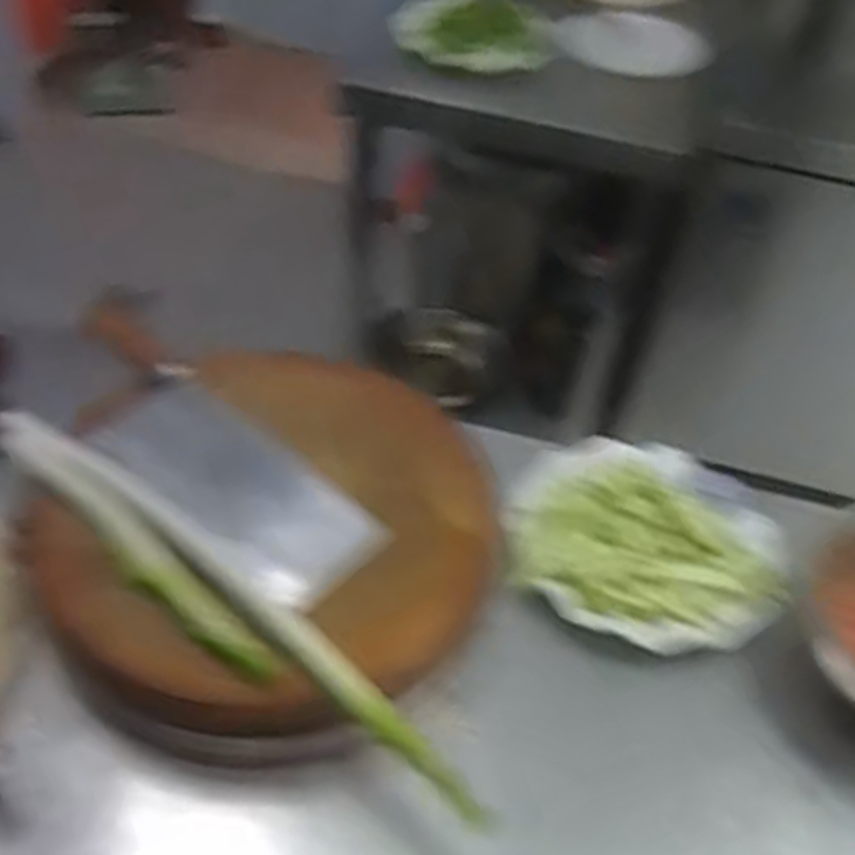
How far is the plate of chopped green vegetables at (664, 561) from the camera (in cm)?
87.2
